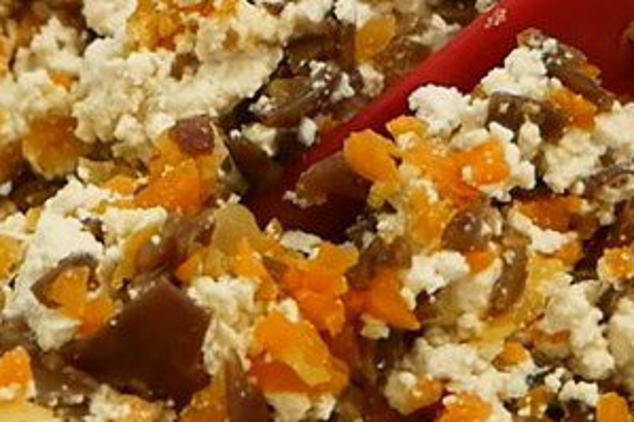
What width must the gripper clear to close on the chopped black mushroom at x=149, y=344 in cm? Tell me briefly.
I'd put it at 1.2 centimeters.

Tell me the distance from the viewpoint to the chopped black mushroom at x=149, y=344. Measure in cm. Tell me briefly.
31.2 centimeters from the camera.

